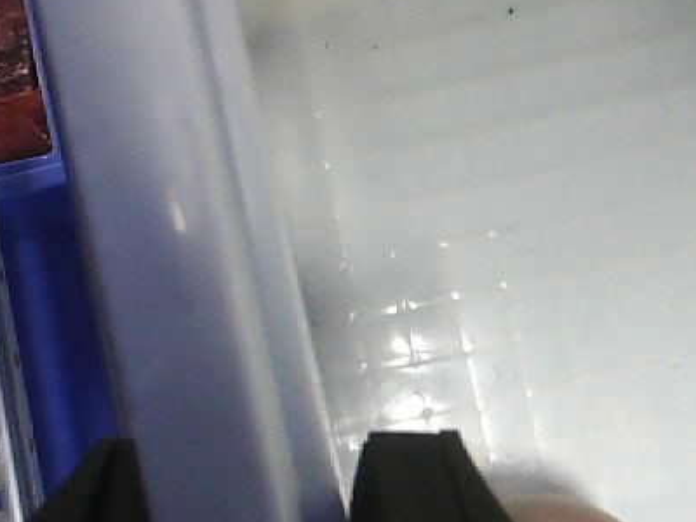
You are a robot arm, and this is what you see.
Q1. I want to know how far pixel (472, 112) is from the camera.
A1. Roughly 31 centimetres from the viewpoint.

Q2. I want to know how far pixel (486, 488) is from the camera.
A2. Roughly 10 centimetres from the viewpoint.

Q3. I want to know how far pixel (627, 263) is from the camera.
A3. Roughly 31 centimetres from the viewpoint.

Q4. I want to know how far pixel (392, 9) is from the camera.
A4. Roughly 31 centimetres from the viewpoint.

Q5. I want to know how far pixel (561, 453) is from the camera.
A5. Roughly 30 centimetres from the viewpoint.

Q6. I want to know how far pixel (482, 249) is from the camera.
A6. Roughly 31 centimetres from the viewpoint.

